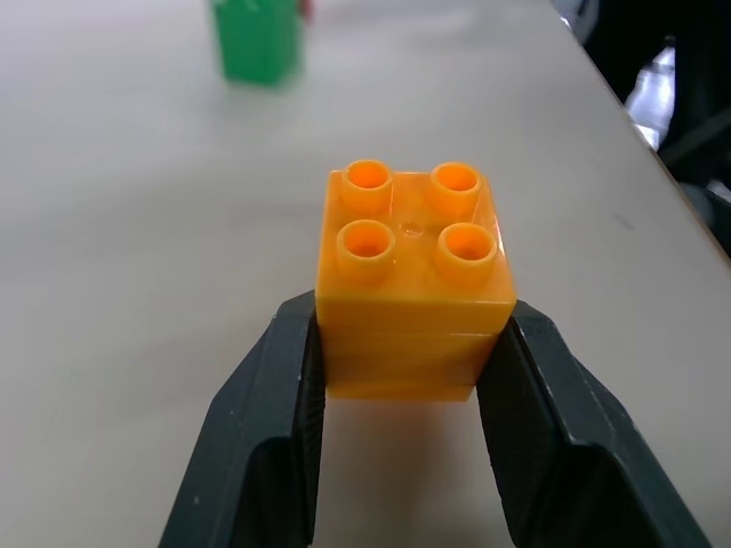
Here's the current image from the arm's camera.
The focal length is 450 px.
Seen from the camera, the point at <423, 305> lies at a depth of seven centimetres.
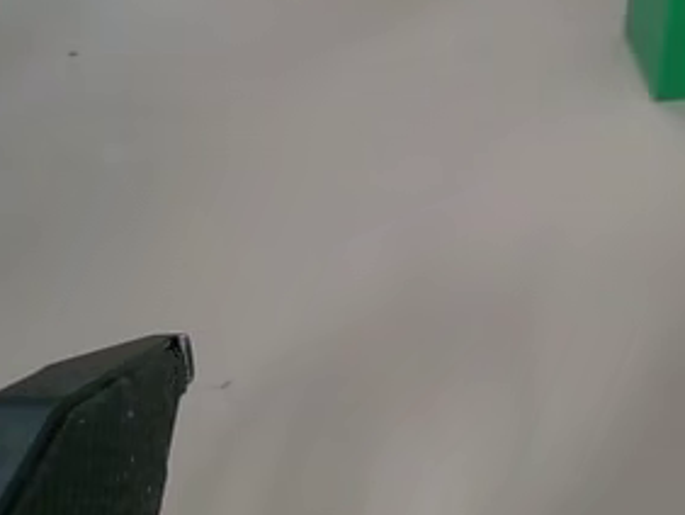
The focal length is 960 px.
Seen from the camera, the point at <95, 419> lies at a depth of eight centimetres.
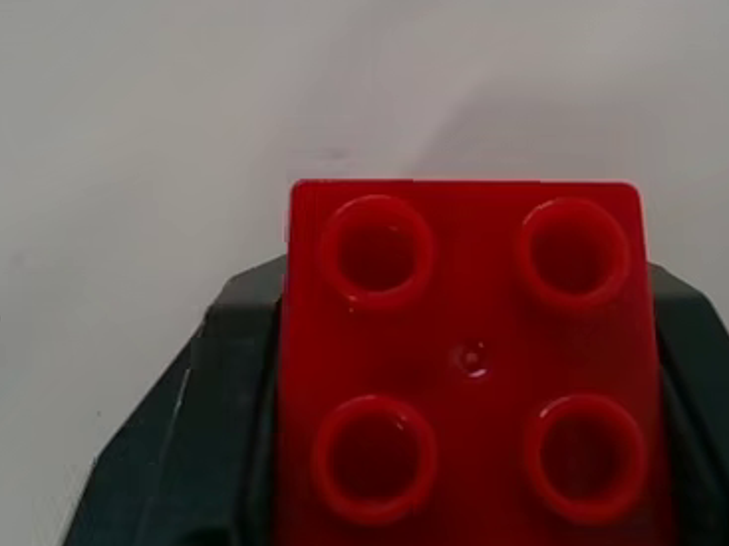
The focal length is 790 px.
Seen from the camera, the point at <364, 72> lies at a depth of twelve centimetres.
